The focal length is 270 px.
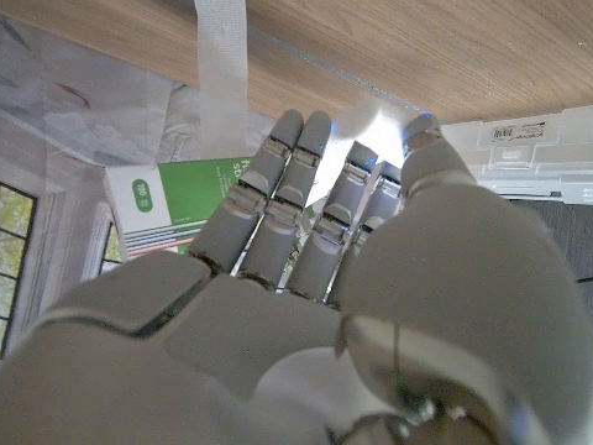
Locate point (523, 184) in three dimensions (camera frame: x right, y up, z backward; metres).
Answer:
(0.360, 0.055, -0.416)

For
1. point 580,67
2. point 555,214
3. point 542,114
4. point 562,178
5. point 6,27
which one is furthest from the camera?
point 555,214

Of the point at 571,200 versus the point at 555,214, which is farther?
the point at 555,214

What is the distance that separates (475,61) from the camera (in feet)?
1.107

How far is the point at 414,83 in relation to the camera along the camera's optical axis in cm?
40.8

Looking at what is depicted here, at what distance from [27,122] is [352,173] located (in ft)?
2.094

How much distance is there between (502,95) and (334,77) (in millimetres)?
249

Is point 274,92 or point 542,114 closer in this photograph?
point 542,114

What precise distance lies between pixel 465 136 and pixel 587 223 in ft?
5.209

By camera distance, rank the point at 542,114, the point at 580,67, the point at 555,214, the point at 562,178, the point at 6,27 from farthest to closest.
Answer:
the point at 555,214 > the point at 6,27 > the point at 542,114 > the point at 562,178 > the point at 580,67

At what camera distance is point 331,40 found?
36.4 centimetres

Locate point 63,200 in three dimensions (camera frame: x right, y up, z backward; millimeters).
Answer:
(-425, 36, -534)

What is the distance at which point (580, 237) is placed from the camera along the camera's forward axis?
1400 millimetres

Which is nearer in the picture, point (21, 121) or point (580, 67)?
point (580, 67)

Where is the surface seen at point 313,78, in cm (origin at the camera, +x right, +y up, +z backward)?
(2.9, 21.9, -46.1)

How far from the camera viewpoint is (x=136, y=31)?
1.485 ft

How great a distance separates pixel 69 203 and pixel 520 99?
77.0cm

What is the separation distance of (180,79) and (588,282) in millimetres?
1970

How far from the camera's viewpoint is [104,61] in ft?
1.813

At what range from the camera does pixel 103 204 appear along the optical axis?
553mm

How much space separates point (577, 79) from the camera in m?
0.324

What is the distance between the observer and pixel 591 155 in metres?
0.342

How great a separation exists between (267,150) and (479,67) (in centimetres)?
36.6
